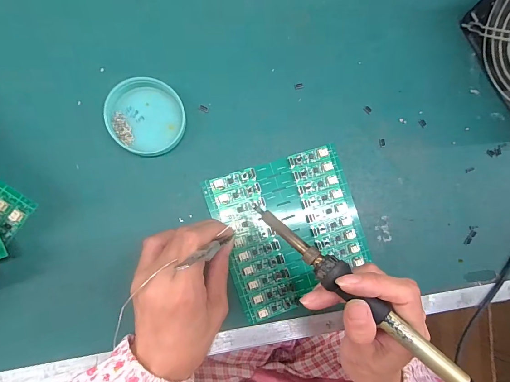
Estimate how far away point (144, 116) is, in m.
0.279
